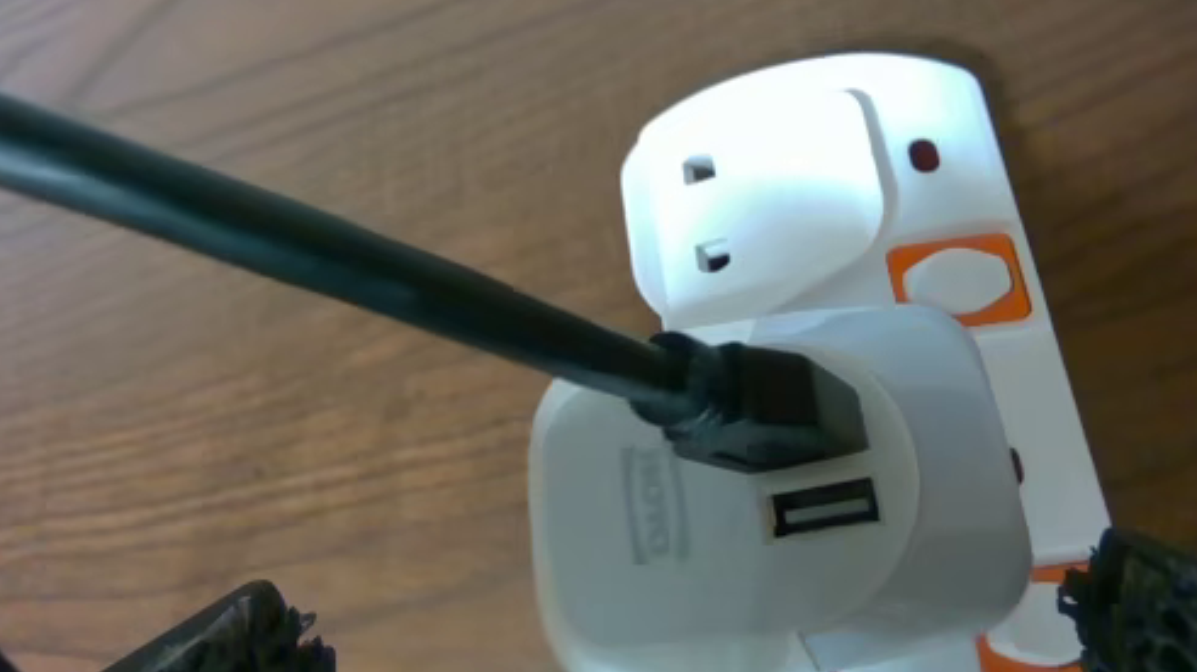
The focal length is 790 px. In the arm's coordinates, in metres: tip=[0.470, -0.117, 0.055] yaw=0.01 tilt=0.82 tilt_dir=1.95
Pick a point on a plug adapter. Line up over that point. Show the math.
Plug adapter: at (731, 580)
Going straight down, the gripper lands at: (677, 625)
Offset right in the image: about 0.007 m
Offset up in the image: about 0.005 m
Image right, in the arm's axes = (cos(yaw), sin(yaw)) = (cos(0.01), sin(0.01)) = (1.000, 0.010)
Image up, in the arm's axes = (-sin(yaw), cos(yaw)) = (-0.010, 1.000)
Move = offset right * image right + offset up * image up = 0.007 * (1.000, 0.010) + 0.005 * (-0.010, 1.000) = (0.007, 0.005) m
Goal = tip + move = (0.470, -0.117) + (0.007, 0.005) = (0.477, -0.112) m
Distance to move = sqrt(0.007^2 + 0.005^2) = 0.009 m
Lined up before moving (within 0.02 m)? 0.009 < 0.02, so yes
